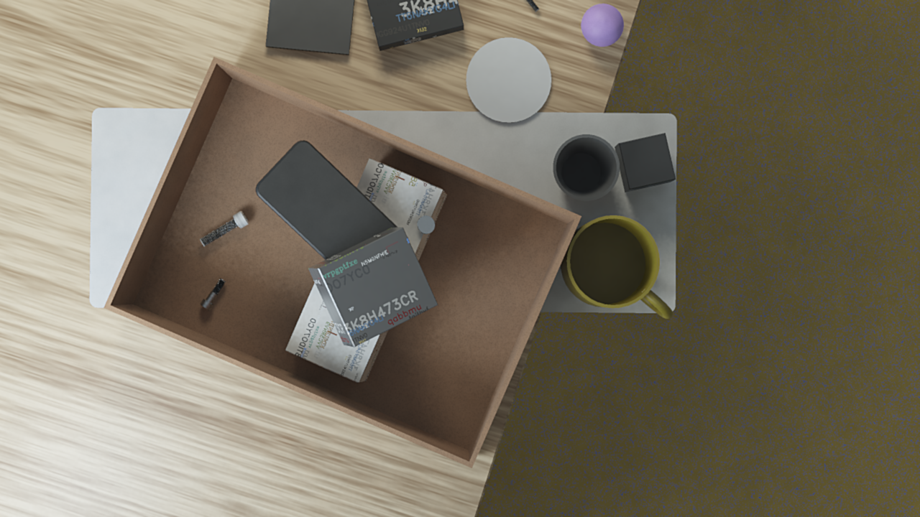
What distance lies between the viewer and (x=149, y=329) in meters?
1.771

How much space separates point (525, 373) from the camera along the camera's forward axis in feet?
8.053

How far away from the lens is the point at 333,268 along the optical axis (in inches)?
64.15

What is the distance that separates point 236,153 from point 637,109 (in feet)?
2.774

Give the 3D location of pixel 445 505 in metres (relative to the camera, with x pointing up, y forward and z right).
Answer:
(-0.251, 1.768, -0.015)

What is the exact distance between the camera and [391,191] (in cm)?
170.6

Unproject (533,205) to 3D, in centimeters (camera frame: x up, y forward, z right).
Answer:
(5.2, 172.0, 7.3)

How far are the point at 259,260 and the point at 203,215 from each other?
0.240 ft

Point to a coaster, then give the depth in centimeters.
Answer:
[508,80], 177.2 centimeters

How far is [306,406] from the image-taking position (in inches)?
69.67

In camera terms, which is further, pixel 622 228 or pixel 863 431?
pixel 863 431

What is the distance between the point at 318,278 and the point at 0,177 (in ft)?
1.224

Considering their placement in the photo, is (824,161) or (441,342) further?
(824,161)

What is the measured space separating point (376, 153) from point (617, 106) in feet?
2.502

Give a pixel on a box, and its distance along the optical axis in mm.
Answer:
[373,286], 1642 mm

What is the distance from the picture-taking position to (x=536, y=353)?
2.455 metres

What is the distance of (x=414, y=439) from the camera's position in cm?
164.9

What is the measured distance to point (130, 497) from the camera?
176.8cm
